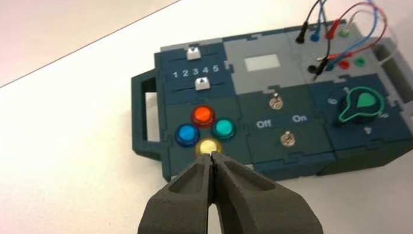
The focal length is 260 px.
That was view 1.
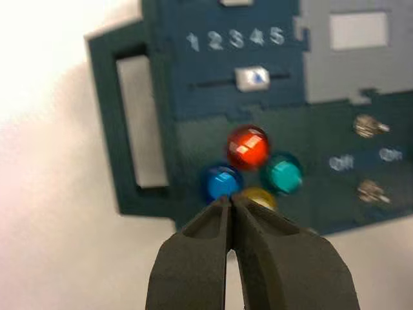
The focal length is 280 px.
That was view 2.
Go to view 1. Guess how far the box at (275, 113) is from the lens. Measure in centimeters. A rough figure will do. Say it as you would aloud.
Thirty-four centimetres
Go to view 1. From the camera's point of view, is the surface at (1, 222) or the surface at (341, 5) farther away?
The surface at (341, 5)
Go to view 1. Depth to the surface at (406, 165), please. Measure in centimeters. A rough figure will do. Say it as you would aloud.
Thirty-nine centimetres
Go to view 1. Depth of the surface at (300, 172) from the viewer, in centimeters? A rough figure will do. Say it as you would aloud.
Thirty-five centimetres
